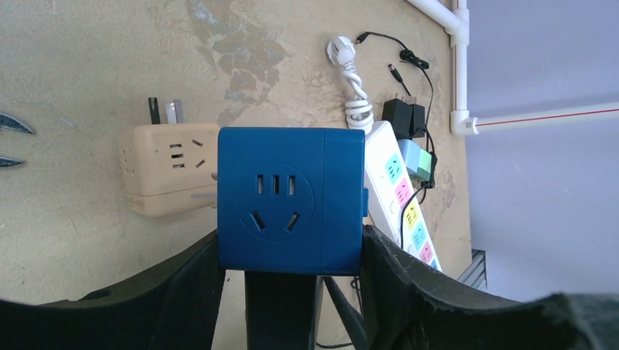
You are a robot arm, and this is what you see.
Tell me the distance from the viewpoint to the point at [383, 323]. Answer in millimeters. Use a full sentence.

Looking through the camera, the point at [383, 323] is about 104 mm away.

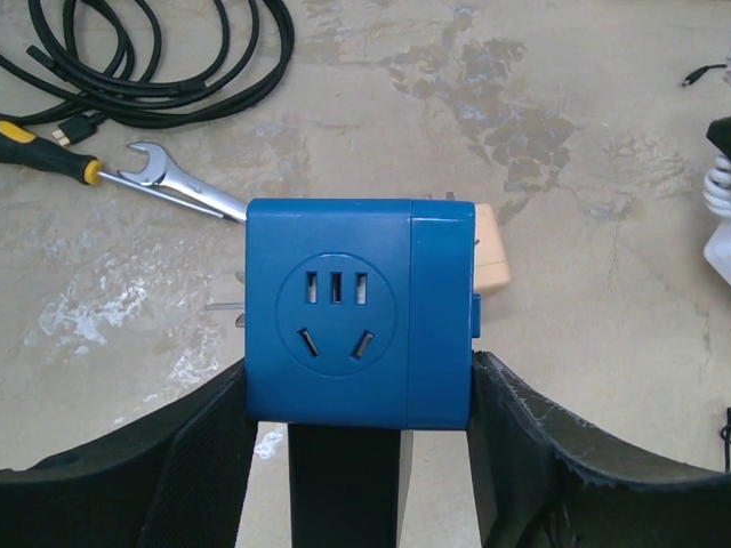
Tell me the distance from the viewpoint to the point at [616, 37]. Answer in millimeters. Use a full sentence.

Looking through the camera, the point at [616, 37] is about 436 mm away.

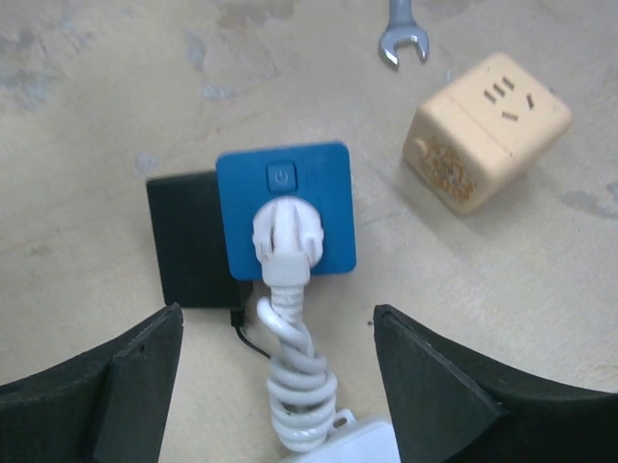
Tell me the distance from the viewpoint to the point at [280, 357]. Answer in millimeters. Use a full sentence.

Looking through the camera, the point at [280, 357] is about 192 mm away.

